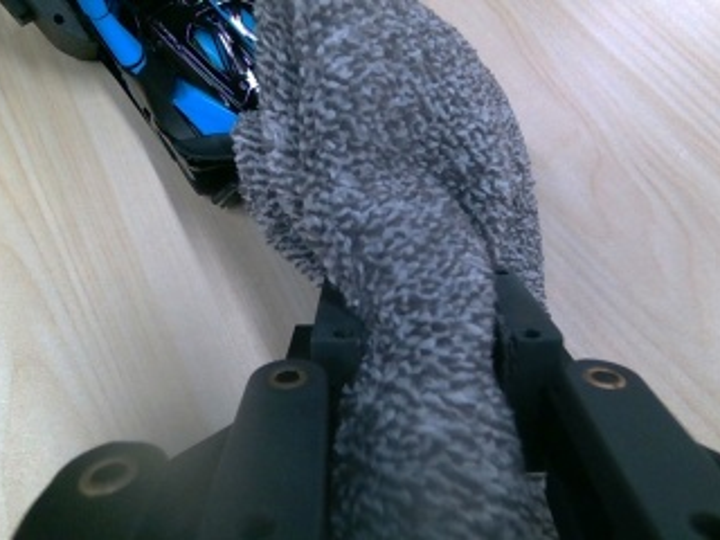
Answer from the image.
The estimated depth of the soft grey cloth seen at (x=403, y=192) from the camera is 9.2 cm.
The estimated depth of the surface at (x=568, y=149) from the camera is 16.3 cm.
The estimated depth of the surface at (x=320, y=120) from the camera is 9.3 cm.
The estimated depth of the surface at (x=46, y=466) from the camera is 12.2 cm.
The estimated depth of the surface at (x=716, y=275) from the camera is 14.2 cm.
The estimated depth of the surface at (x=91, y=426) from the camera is 12.6 cm.
